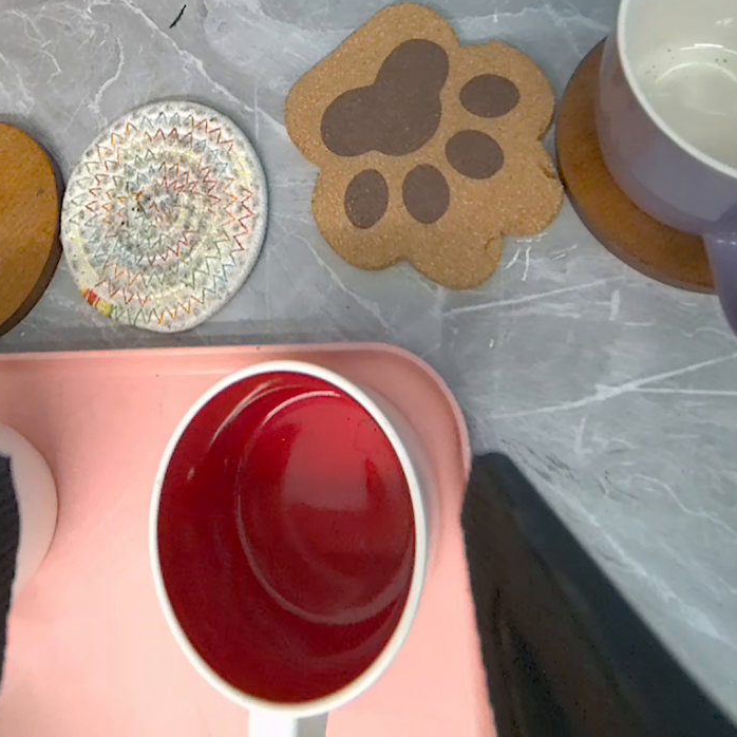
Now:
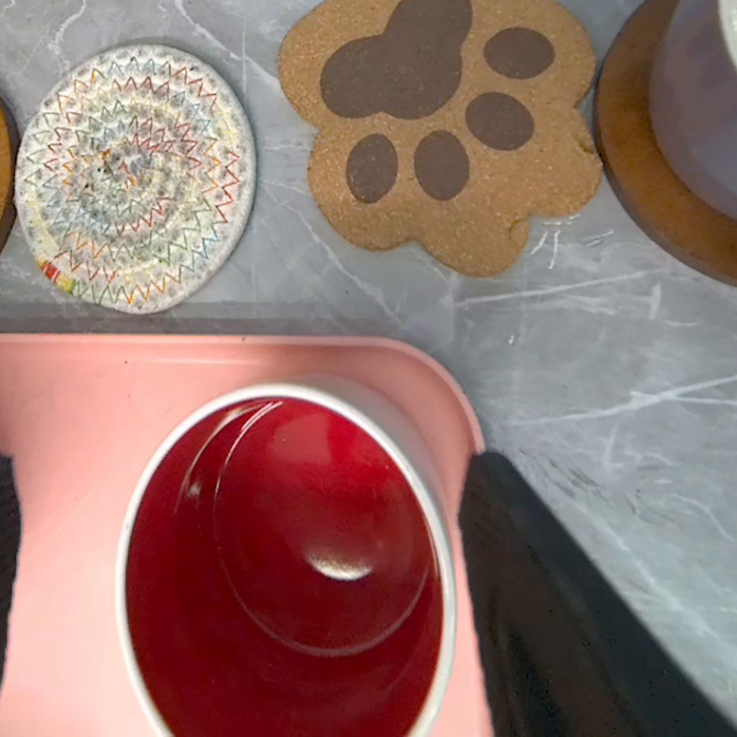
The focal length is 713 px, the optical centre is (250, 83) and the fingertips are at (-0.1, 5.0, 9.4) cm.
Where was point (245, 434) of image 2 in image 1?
[261, 430]
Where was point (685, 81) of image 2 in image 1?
[615, 111]
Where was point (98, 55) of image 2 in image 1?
[132, 111]
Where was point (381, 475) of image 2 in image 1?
[377, 456]
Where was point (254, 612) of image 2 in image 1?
[273, 587]
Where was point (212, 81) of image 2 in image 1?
[229, 130]
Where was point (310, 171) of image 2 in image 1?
[314, 204]
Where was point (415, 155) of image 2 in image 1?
[403, 186]
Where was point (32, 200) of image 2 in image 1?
[75, 237]
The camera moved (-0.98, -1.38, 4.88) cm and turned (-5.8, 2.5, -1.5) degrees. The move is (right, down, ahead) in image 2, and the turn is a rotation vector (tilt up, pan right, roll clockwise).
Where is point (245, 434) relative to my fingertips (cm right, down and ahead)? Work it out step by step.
Same point in image 1: (261, 430)
Lens distortion: small
With the camera's turn undone = (261, 430) rotated by (5.8, -2.5, 1.5) degrees = (222, 345)
Disparity in y = 345 - 434 = -89 px
Pixels from centre = 345 - 83 = 262 px
Depth = (focal length * move down - pixels from centre * move ahead) / disparity = (713 * (-1.38) - 262 * 4.88) / (-89) = (-983.94 - 1278.56) / (-89) = -2262.5 / (-89) = 25.4 cm
Right of the camera: about -0.2 cm
Down from the camera: about 11.7 cm
From the fingertips = (right, down, depth) - fingertips = (-0.2, 11.7, 25.4) - (-0.1, 5.0, 9.4) = (-0.1, 6.7, 16.0) cm
Between the fingers? no
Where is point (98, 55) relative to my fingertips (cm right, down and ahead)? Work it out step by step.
Same point in image 1: (132, 111)
Lens distortion: small, but non-square pixels can throw off triangulation
Depth by eye: about 31.4 cm
Right of the camera = (x - centre x) * depth / focal length = (98 - 250) * 31.4 / 713 = -6.7 cm
Down from the camera = (y - centre y) * depth / focal length = (55 - 83) * 31.4 / 713 = -1.2 cm
From the fingertips = (right, down, depth) - fingertips = (-6.7, -1.2, 31.4) - (-0.1, 5.0, 9.4) = (-6.6, -6.2, 22.0) cm
Between the fingers? no
